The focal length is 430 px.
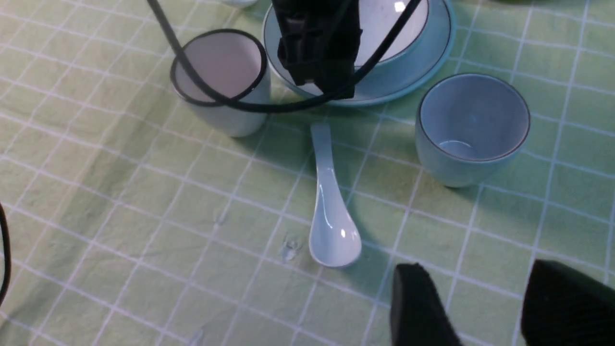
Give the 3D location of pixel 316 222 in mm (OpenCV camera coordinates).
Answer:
(0, 33, 350)

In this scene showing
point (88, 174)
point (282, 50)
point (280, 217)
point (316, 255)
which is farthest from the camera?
point (88, 174)

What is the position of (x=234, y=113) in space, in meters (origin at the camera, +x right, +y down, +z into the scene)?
(-0.064, -0.053, 0.341)

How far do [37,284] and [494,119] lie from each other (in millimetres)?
392

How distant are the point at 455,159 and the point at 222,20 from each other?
0.308 metres

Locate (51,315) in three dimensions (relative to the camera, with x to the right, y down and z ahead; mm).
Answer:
(-213, 109, 352)

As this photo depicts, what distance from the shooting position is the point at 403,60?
0.405 m

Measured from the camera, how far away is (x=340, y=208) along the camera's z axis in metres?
0.353

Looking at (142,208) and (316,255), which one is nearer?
(316,255)

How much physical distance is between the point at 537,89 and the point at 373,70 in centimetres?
14.8

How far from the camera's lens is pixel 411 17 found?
399 mm

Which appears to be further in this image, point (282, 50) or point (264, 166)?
point (264, 166)

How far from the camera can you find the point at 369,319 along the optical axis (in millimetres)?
323

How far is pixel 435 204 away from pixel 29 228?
354mm

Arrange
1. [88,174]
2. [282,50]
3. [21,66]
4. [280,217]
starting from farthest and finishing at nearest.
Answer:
[21,66] → [88,174] → [280,217] → [282,50]

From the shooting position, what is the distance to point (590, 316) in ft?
0.287

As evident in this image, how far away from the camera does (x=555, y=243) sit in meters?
0.331

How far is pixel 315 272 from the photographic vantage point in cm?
34.3

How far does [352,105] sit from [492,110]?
11.7 centimetres

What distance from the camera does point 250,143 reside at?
0.401 meters

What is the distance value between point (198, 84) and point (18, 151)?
209 mm

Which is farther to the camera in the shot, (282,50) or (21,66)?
(21,66)

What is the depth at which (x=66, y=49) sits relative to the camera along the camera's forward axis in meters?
0.480
